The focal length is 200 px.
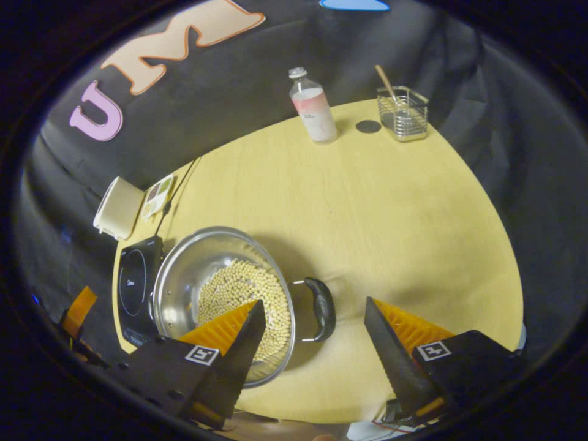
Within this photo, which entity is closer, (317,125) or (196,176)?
(317,125)

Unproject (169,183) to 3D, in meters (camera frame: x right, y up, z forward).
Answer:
(-0.413, 0.140, 0.546)

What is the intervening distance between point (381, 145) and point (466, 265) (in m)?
0.282

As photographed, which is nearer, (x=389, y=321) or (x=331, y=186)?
(x=389, y=321)

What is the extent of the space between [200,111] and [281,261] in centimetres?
46.9

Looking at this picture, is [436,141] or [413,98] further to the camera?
[436,141]

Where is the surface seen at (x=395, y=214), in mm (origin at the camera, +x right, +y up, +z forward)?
(148, 11, 259)

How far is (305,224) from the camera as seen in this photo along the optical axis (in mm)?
310

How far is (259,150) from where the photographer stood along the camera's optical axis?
1.490 feet

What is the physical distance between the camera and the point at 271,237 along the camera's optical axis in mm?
323

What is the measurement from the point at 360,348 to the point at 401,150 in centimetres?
37.2

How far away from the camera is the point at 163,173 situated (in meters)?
0.564

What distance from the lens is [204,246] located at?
300 mm

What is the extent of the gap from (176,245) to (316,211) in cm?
25.0

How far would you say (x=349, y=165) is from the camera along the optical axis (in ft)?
1.085

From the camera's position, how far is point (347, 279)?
0.809 ft

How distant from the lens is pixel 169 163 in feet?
1.750

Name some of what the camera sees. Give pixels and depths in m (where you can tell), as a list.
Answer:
- bottle [313,107]: 0.291 m
- wire holder [404,113]
- dark coaster [368,127]: 0.358 m
- steel pot [189,275]: 0.316 m
- black induction cooktop [135,285]
- white toaster [116,208]
